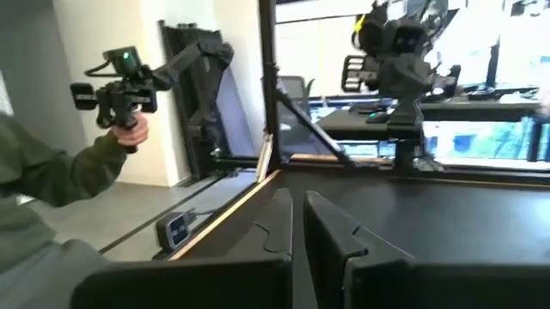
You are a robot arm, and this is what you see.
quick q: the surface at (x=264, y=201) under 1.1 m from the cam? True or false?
true
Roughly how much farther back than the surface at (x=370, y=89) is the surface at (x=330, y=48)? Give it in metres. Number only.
2.961
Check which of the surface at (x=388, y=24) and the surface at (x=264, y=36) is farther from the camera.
surface at (x=264, y=36)
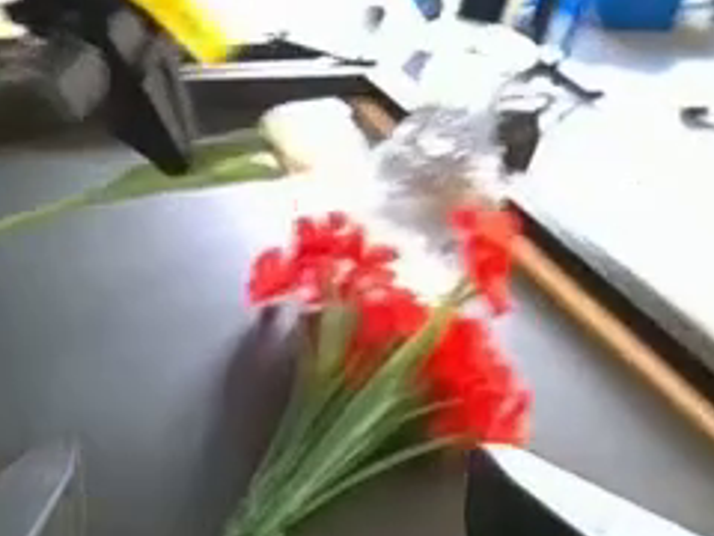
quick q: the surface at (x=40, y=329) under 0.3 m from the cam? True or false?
false
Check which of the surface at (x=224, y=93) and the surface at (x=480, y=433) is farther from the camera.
surface at (x=224, y=93)
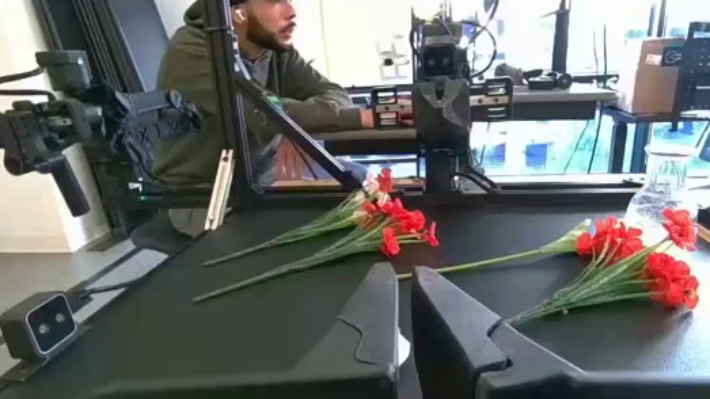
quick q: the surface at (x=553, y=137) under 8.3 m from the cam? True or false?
true
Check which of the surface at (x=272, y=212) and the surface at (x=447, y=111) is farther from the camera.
surface at (x=272, y=212)
